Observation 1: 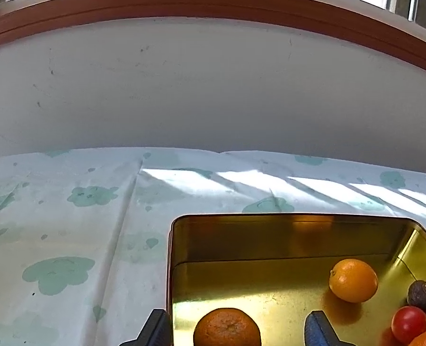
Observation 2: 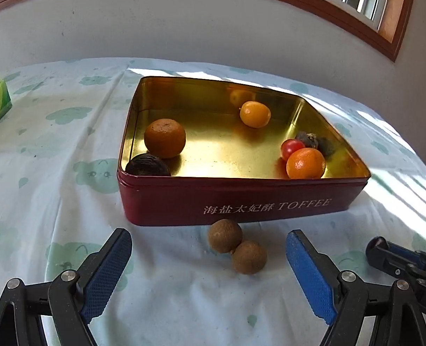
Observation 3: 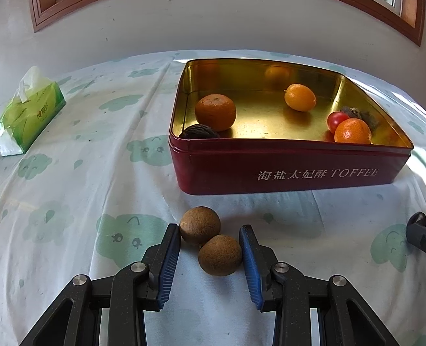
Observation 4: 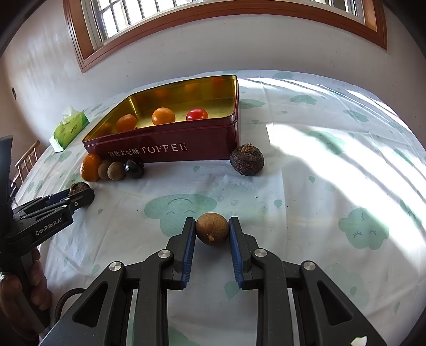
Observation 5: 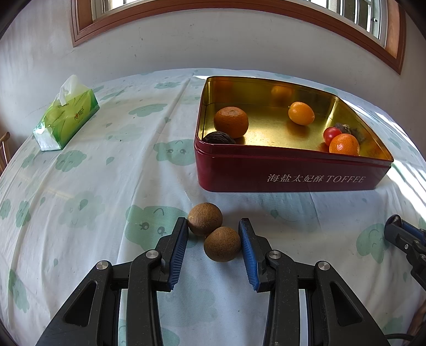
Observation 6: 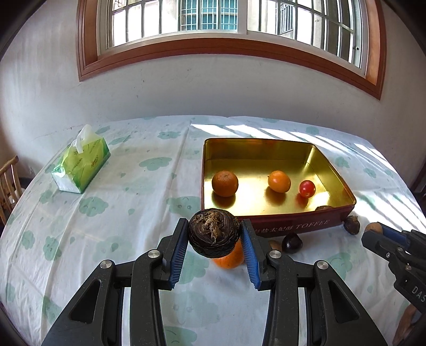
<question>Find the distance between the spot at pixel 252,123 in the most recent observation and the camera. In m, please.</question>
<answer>0.467 meters or so.</answer>
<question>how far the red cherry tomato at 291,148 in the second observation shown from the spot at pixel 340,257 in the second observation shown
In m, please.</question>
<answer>Best guess: 0.126 meters.</answer>
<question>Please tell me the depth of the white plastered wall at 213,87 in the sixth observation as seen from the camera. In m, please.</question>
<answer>0.561 meters, roughly.</answer>
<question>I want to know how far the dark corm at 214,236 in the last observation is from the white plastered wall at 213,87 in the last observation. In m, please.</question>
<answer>0.605 meters</answer>
